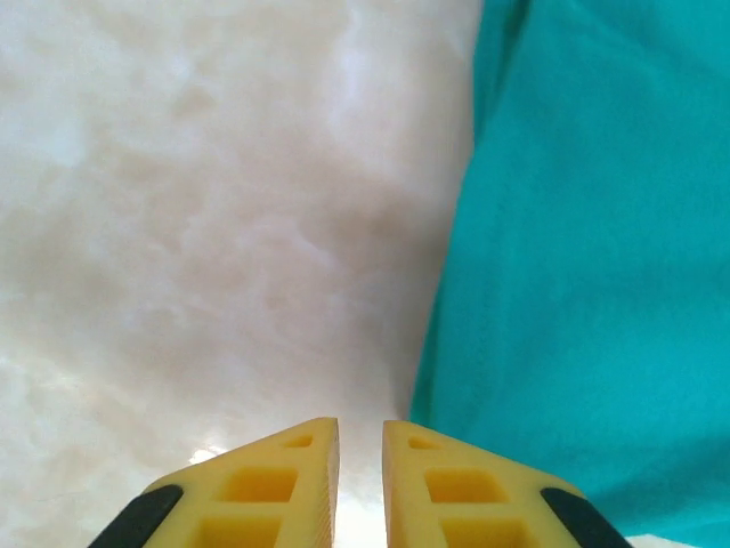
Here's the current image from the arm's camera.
**Is the garment at pixel x=576, y=359 at a distance of less than 0.1 meters from the tips of the gripper fingers? (yes/no)**
yes

